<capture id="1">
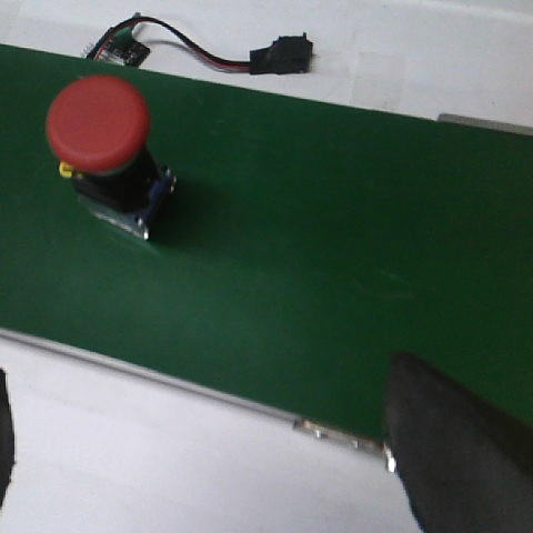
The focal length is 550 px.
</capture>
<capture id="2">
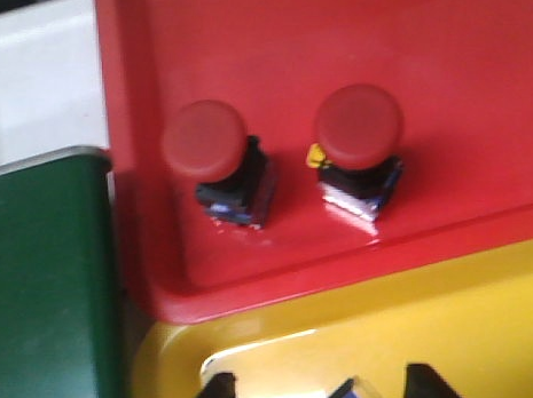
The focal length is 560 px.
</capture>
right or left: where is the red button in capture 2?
Right
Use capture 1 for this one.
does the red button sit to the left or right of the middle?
Left
